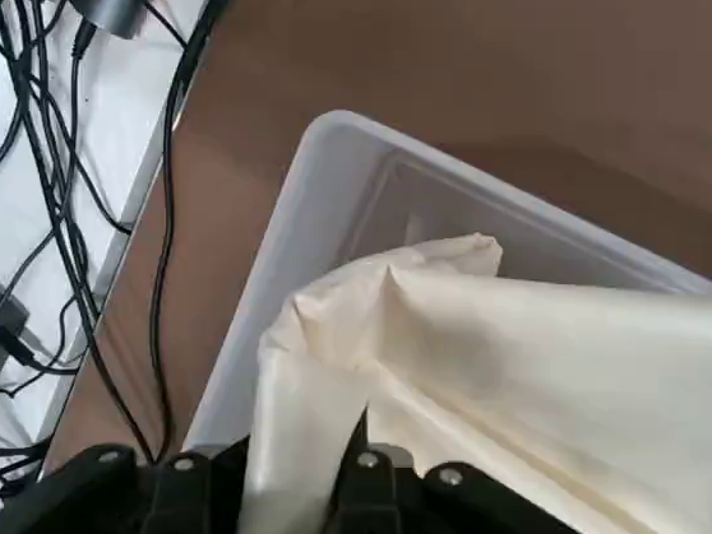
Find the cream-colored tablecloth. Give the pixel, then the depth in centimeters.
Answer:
[530, 356], 16.0 centimeters

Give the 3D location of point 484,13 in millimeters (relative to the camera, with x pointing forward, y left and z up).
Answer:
(242, -63, 125)

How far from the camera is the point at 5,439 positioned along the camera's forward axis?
40.1cm

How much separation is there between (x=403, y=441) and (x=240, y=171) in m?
0.20

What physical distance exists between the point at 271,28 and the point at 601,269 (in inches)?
8.66

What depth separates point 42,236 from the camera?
34.6cm

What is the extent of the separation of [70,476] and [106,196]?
0.27 metres

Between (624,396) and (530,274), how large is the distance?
4.30 inches

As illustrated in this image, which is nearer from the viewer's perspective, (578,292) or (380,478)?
(380,478)

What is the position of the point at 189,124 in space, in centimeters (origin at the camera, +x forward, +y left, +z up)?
(29.9, 10.1, 8.7)

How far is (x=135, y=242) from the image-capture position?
0.33 metres

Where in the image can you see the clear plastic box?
[327,191]

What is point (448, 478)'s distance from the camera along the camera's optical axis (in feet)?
0.34

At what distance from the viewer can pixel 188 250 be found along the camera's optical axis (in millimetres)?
317

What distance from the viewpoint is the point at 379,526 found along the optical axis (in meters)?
0.08

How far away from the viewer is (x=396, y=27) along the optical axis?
0.833 ft

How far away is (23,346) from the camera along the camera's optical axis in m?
0.37

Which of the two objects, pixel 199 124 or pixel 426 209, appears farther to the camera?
pixel 199 124

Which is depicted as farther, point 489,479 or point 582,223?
point 582,223
